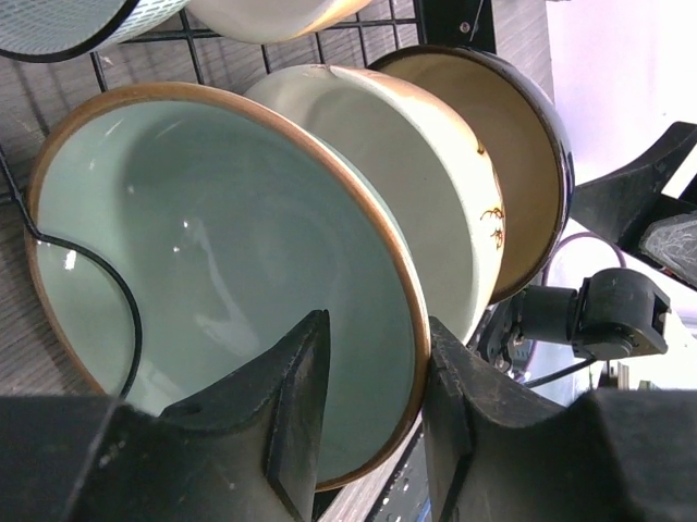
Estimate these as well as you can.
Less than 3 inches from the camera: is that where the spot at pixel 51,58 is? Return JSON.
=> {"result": false}
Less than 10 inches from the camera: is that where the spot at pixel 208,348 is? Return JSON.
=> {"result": true}
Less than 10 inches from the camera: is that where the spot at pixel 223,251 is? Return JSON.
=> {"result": true}
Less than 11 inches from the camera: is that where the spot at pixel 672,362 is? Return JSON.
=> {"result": false}
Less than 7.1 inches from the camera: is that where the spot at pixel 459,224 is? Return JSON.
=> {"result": true}
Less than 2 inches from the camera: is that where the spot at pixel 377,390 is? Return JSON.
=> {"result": false}
